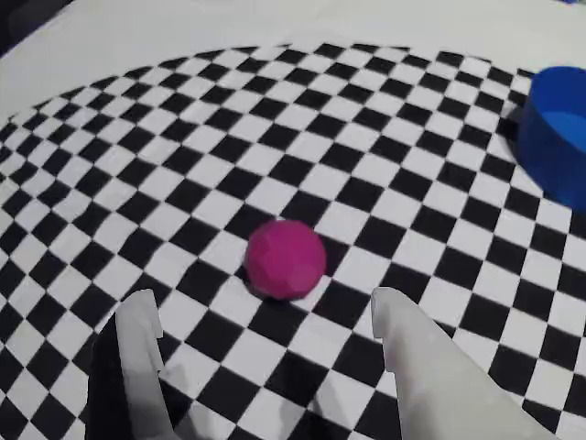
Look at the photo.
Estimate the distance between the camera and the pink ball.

197 mm

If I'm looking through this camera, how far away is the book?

Can't see any book

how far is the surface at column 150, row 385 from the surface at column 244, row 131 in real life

228 mm

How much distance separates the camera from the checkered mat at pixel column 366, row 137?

287 mm

